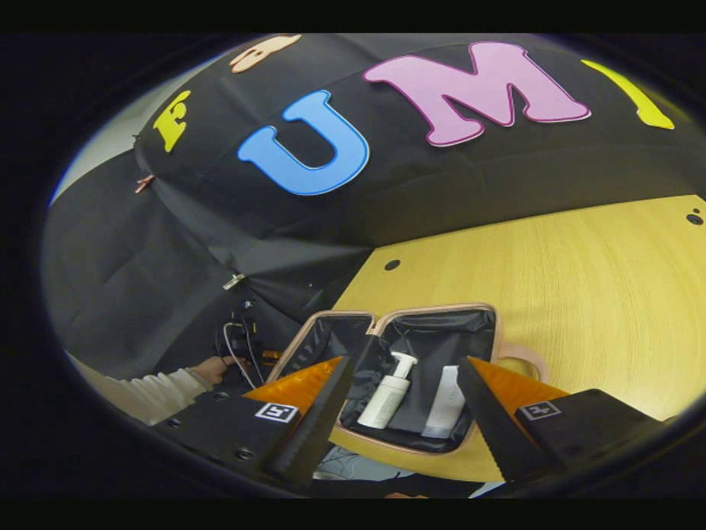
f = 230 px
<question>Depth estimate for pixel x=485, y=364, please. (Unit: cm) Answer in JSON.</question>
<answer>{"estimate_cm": 11.0}</answer>
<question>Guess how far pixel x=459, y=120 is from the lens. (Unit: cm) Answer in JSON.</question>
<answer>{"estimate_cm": 33.3}</answer>
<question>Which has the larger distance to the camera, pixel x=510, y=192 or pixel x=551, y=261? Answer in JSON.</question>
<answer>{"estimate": "pixel x=510, y=192"}</answer>
